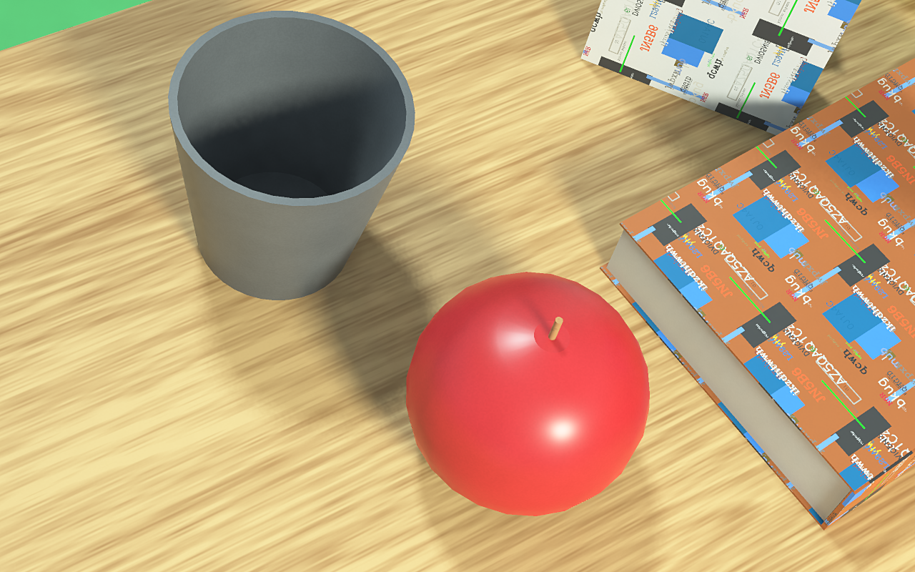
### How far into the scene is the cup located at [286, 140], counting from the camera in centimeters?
61.5

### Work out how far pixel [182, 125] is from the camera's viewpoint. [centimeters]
55.4

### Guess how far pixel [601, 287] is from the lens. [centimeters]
63.0

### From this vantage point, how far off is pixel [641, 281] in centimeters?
61.8

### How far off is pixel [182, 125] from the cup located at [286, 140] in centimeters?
6.7

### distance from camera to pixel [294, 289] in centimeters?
59.5

